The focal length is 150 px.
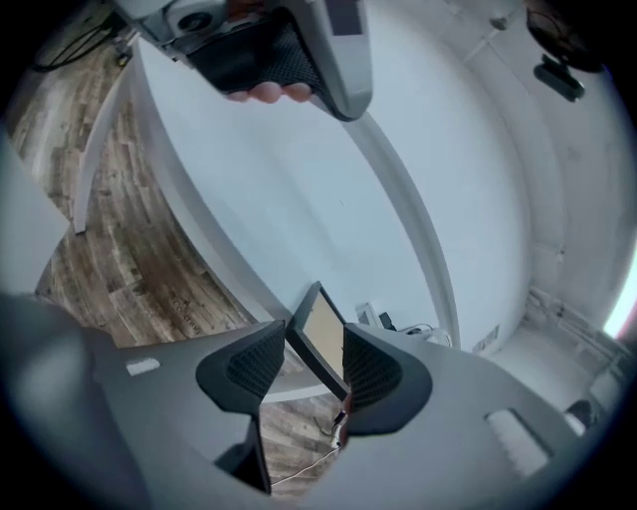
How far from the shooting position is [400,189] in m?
1.009

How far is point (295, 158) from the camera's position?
100.5 cm

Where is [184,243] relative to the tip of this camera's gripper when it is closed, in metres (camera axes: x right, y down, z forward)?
(-0.823, -0.107, 0.657)

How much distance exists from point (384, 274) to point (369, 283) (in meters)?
0.145

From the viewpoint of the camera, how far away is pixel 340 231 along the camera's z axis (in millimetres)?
1113

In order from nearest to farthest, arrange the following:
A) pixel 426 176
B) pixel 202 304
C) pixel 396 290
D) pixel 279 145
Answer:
pixel 202 304, pixel 426 176, pixel 279 145, pixel 396 290

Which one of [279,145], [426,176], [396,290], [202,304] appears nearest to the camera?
[202,304]

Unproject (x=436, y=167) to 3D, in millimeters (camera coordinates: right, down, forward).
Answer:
(855, -604, 823)

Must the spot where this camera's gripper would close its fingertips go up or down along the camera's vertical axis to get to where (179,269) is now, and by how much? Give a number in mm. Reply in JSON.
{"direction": "down", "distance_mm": 44}

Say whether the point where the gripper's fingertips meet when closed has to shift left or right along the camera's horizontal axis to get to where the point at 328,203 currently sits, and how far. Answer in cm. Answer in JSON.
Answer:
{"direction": "right", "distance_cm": 9.5}

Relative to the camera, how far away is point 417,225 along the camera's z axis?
1.062 meters

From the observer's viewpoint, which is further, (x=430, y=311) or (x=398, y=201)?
(x=430, y=311)

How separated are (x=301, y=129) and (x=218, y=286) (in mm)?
1267

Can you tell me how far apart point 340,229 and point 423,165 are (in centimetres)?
76.0

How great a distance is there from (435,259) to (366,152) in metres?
1.047

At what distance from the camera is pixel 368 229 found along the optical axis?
109.7 centimetres

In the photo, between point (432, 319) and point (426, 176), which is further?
point (432, 319)

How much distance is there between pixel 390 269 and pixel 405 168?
76.9 centimetres

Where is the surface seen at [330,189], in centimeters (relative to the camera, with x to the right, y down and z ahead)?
(10.2, -45.5, 104.5)

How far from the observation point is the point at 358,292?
1.226m

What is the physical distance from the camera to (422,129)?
0.764 m

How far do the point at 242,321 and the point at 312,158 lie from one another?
4.090 feet

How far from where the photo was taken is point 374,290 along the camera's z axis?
121.5 cm

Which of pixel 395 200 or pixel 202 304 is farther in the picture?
pixel 395 200

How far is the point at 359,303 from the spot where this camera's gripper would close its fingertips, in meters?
1.272

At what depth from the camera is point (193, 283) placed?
2.345 feet

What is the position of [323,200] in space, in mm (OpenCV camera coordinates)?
(52, -377, 1066)
